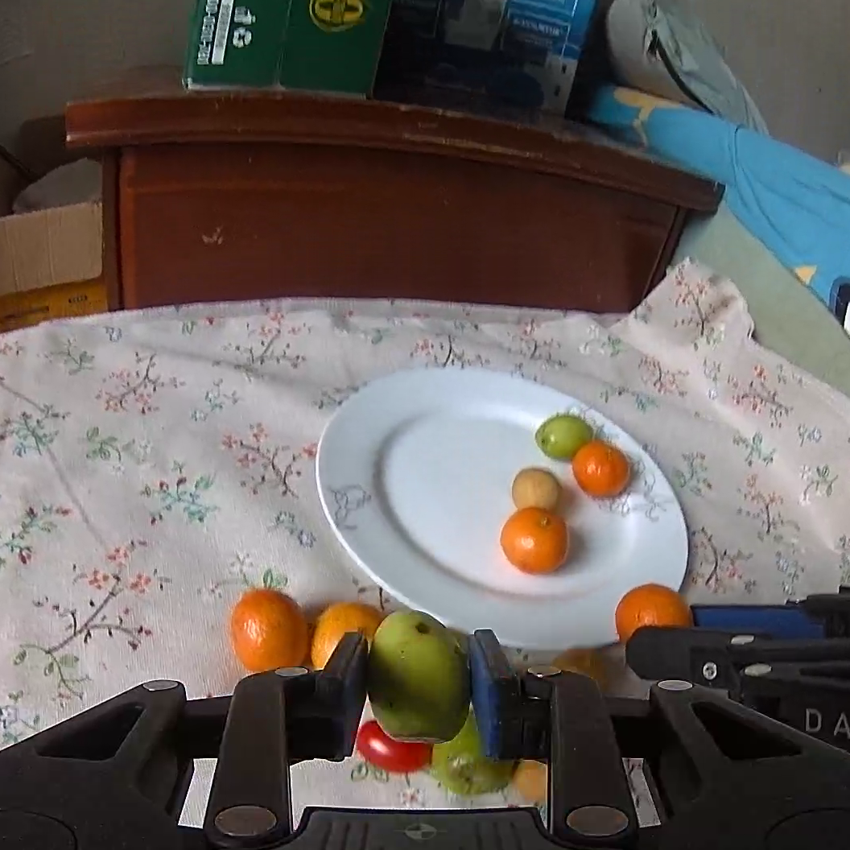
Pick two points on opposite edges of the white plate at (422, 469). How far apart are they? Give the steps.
Real span: about 20.4 cm
Edge pixels: (318, 440), (684, 573)
Span in the image = sqrt((684 - 318)^2 + (573 - 440)^2) = 389 px
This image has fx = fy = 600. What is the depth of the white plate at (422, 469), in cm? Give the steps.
Distance from the camera = focal length * real span / span in the image = 600 * 20.4 / 389 = 31.5 cm
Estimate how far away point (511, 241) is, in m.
0.423
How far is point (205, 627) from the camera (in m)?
0.234
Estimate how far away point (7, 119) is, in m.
0.496
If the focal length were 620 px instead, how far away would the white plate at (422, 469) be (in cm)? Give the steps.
Distance from the camera = focal length * real span / span in the image = 620 * 20.4 / 389 = 32.5 cm
